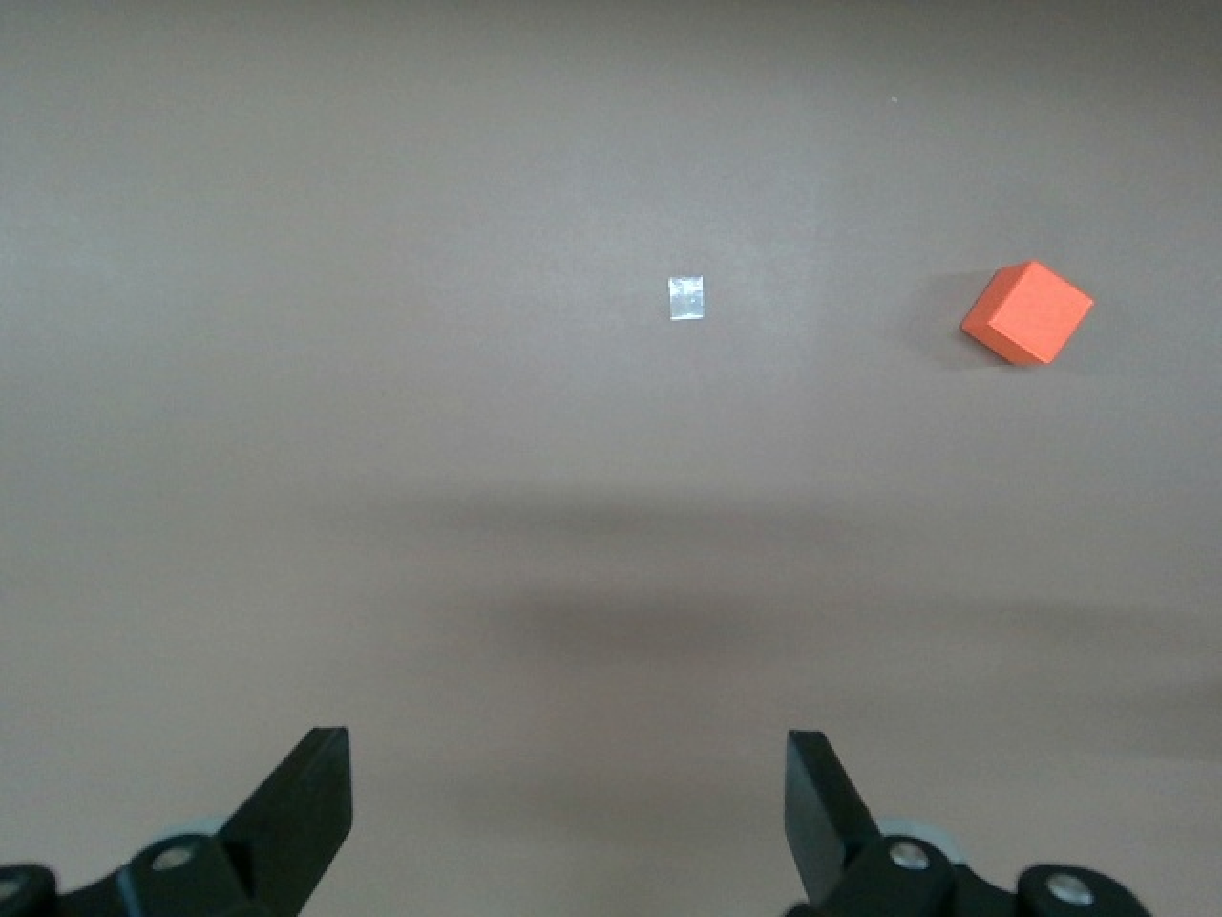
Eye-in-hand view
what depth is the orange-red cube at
47.6 cm.

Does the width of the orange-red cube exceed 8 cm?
No.

